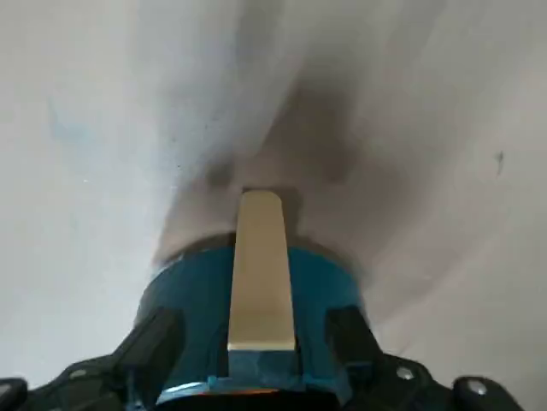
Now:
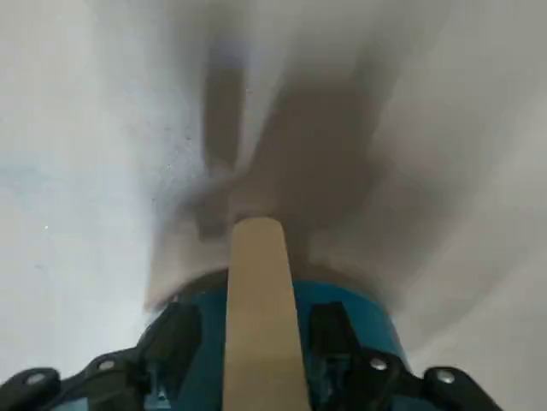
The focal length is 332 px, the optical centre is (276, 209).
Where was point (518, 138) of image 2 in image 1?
[470, 143]
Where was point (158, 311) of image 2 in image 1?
[164, 266]
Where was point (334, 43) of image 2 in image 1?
[337, 56]
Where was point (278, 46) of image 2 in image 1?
[295, 54]
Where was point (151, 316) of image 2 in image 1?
[158, 269]
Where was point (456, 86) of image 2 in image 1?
[426, 98]
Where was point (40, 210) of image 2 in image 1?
[83, 167]
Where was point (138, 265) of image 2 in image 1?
[156, 223]
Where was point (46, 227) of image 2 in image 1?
[85, 182]
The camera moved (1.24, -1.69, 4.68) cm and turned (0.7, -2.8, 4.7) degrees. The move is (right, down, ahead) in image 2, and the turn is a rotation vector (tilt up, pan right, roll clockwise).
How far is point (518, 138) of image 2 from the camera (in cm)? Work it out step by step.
Match in image 1: (470, 143)
Lens distortion: small
With the camera's turn undone = (470, 143) rotated by (-0.7, 2.8, -4.7) degrees = (486, 129)
Parallax in x = 486 - 518 = -32 px
Pixels from centre = 486 - 276 = 210 px
Depth = (focal length * move right - pixels from centre * move ahead) / parallax = (332 * 1.24 - 210 * 4.68) / (-32) = (411.68 - 982.8) / (-32) = -571.12 / (-32) = 17.8 cm
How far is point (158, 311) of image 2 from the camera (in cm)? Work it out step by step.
Match in image 1: (164, 266)
Lens distortion: small
With the camera's turn undone = (164, 266) rotated by (-0.7, 2.8, -4.7) degrees = (187, 278)
Parallax in y = 278 - 311 = -33 px
Pixels from centre = 278 - 209 = 69 px
Depth = (focal length * move down - pixels from centre * move ahead) / parallax = (332 * (-1.69) - 69 * 4.68) / (-33) = (-561.08 - 322.92) / (-33) = -884 / (-33) = 26.8 cm
